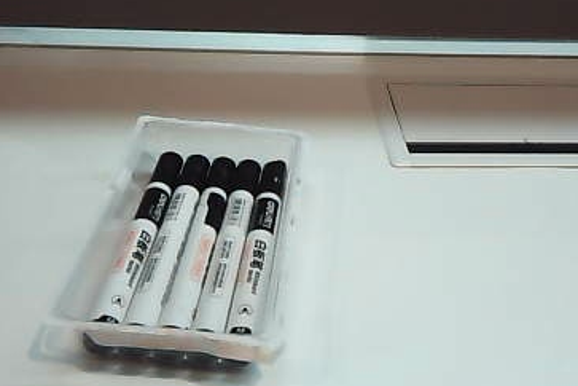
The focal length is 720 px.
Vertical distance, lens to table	271 mm.
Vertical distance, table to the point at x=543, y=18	40 mm.
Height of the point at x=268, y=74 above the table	0 mm.
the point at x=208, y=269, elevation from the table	15 mm.
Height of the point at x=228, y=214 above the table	18 mm.
